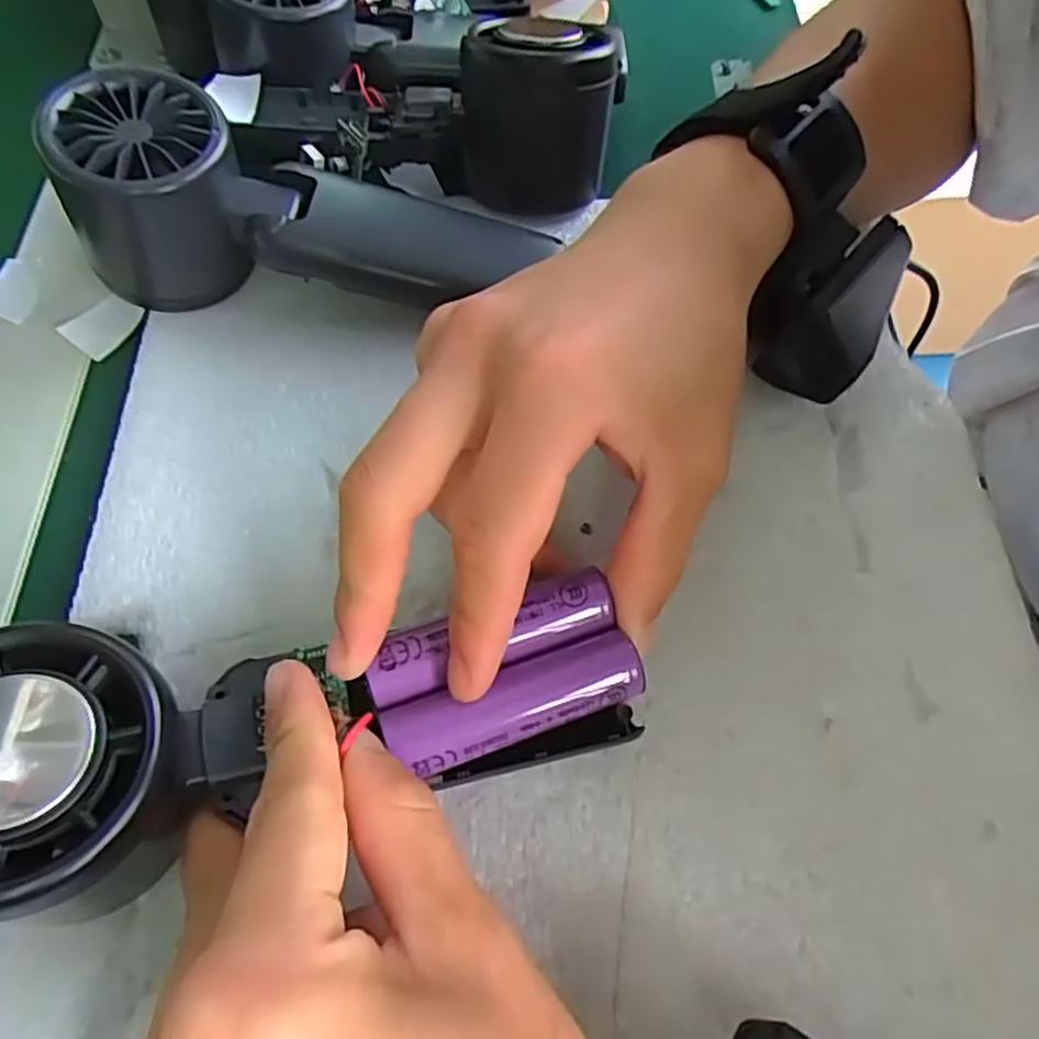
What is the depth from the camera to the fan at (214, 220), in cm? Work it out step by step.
Edges: (49, 94), (494, 284)
Actual size across the view ≈ 16.6 cm
Size in the image = √((494 - 49)² + (284 - 94)²) = 484 px
Focal length ≈ 730 px
Depth = focal length × actual size / size in the image = 730 × 16.6 / 484 = 25.0 cm
